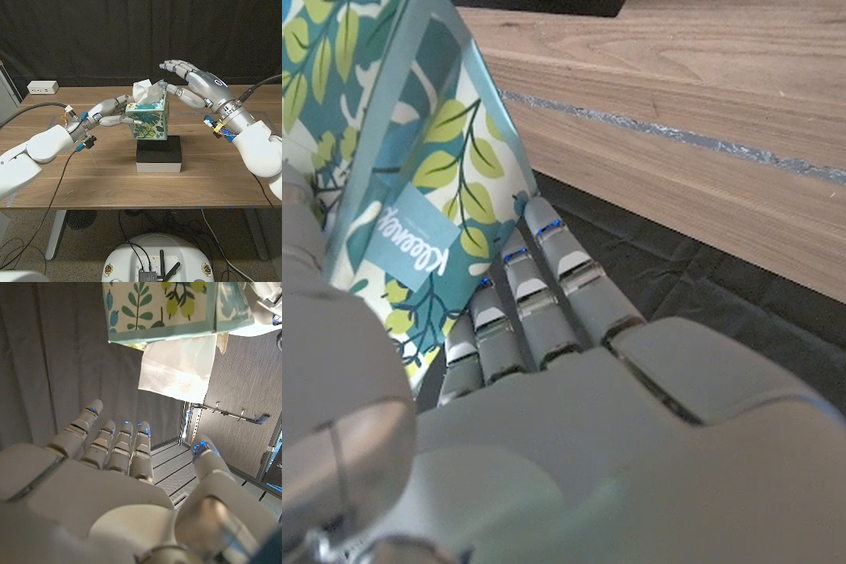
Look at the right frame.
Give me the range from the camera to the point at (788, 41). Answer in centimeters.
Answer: Roughly 25 cm from the viewpoint.
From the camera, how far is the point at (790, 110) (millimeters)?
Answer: Approximately 299 mm.
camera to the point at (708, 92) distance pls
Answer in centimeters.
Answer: It's about 32 cm away.
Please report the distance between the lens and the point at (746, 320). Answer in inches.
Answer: That's 23 in.
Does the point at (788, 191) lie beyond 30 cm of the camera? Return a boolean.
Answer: true
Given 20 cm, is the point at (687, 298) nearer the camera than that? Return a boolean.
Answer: false
